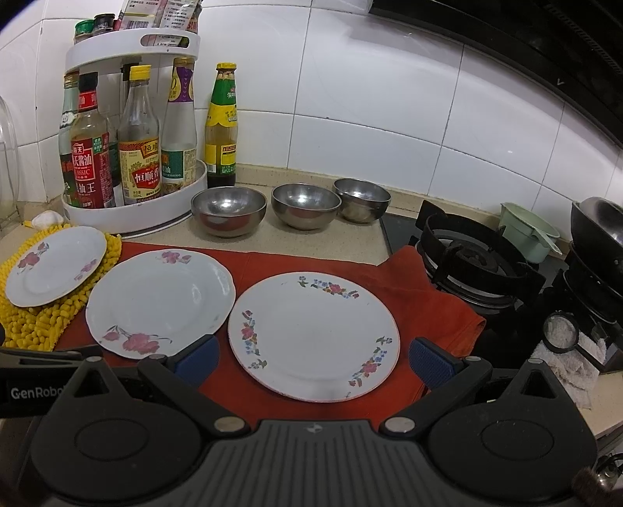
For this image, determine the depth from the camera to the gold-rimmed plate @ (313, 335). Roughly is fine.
That's 12 inches.

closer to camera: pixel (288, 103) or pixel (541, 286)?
Looks like pixel (541, 286).

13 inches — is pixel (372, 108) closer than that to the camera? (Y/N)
N

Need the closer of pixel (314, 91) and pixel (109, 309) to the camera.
pixel (109, 309)

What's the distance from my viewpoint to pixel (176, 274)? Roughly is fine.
I'd estimate 13 inches.

